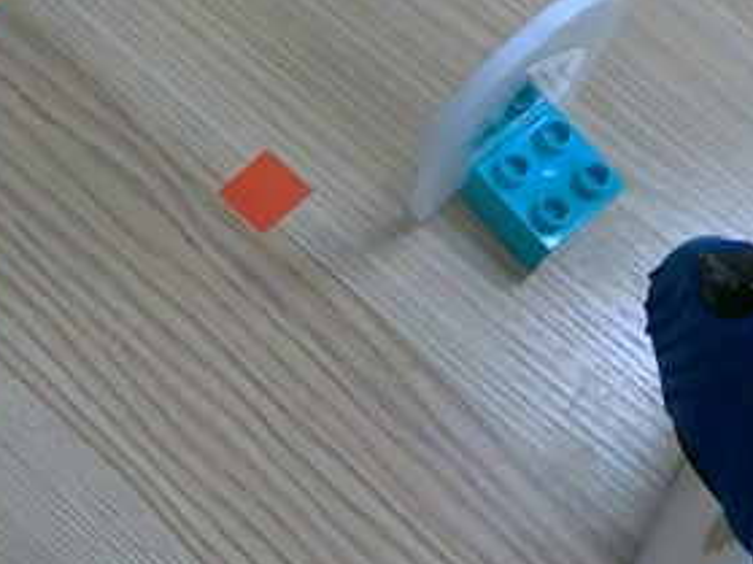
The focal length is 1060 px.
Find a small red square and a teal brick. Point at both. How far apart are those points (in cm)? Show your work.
Small red square: pixel (263, 192), depth ~ 31.1 cm
Teal brick: pixel (538, 184), depth ~ 29.3 cm
Gap in the image plane ~ 7.9 cm
Depth gap = 31.1 - 29.3 = 1.8 cm
Straight-line distance = sqrt(gap in the image plane**2 + depth gap**2) = sqrt(7.9**2 + 1.8**2) = 8.1 cm
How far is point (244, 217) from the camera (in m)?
0.31
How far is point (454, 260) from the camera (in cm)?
30.9
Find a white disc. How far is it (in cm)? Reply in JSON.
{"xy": [554, 49], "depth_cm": 24.6}
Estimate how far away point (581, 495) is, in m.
0.29
